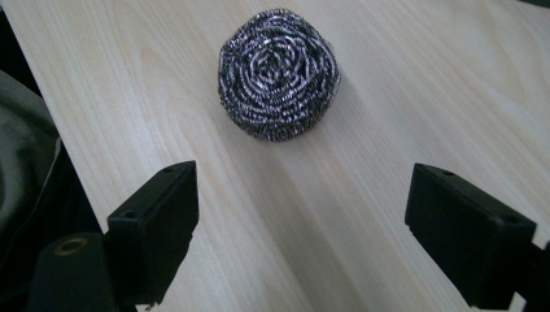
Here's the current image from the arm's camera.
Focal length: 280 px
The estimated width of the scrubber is 2.2 inches.
